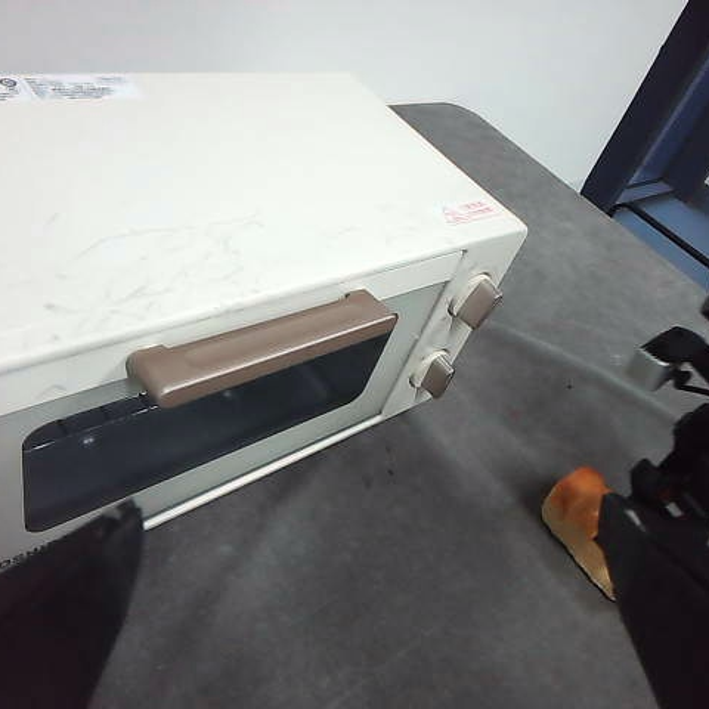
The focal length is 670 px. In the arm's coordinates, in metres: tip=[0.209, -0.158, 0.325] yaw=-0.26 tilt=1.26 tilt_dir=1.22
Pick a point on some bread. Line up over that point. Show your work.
Bread: pixel (578, 522)
Where the gripper would land: below the image
Error right in the image ≈ 0.235 m
Error up in the image ≈ 0.245 m
Image right, in the arm's axes = (cos(yaw), sin(yaw)) = (cos(-0.26), sin(-0.26)) = (0.966, -0.257)
Image up, in the arm's axes = (-sin(yaw), cos(yaw)) = (0.257, 0.966)
Move = error right × image right + error up × image up = 0.235 × (0.966, -0.257) + 0.245 × (0.257, 0.966) = (0.290, 0.176) m
Goal = tip + move = (0.209, -0.158) + (0.290, 0.176) = (0.499, 0.018) m
Length of the move = √(0.290² + 0.176²) = 0.339 m
Lined up before moving (within 0.02 m)? 0.339 ≥ 0.02, so no
